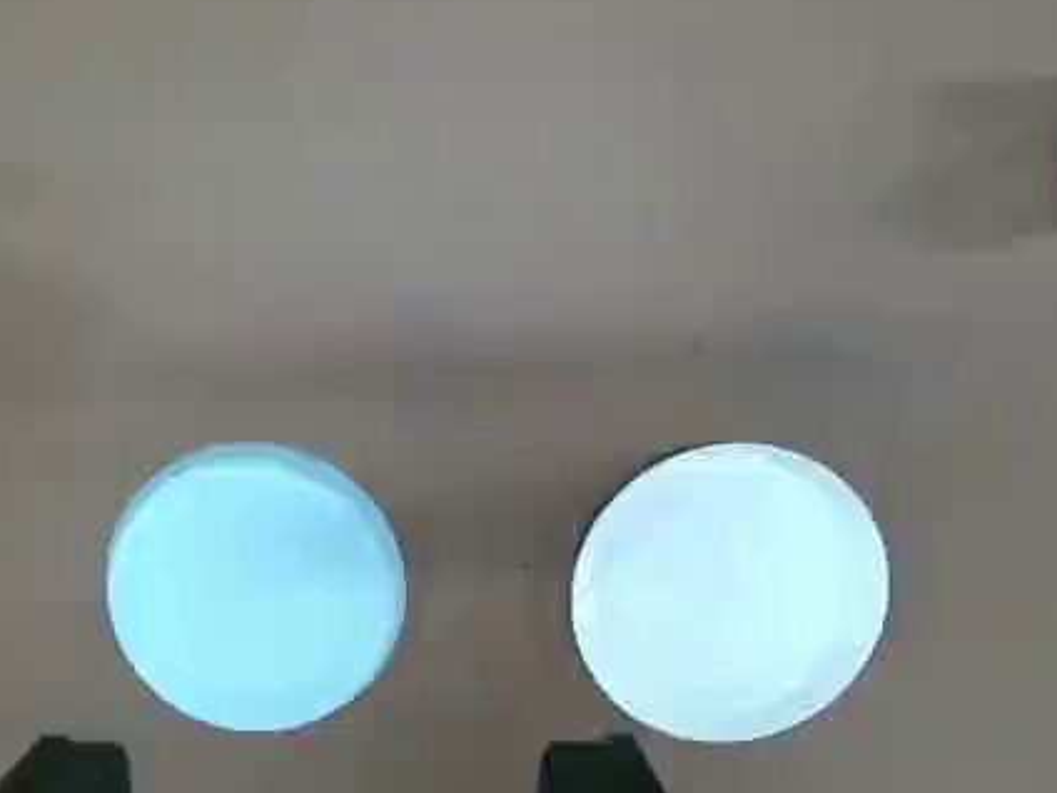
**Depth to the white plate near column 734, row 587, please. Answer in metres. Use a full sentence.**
The distance from the camera to the white plate near column 734, row 587 is 0.572 metres.

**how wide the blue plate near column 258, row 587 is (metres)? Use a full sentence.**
The blue plate near column 258, row 587 measures 0.172 metres across.

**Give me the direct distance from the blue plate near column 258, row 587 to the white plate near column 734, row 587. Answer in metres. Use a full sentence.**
As the crow flies, the blue plate near column 258, row 587 to the white plate near column 734, row 587 is 0.280 metres.

